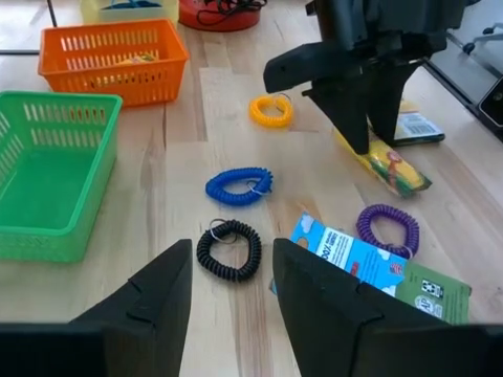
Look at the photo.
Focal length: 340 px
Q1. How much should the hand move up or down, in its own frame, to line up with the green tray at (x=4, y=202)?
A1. down by 5.1 centimetres

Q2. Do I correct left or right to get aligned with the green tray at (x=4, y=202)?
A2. left

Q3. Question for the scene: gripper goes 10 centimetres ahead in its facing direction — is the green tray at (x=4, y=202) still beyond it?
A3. yes

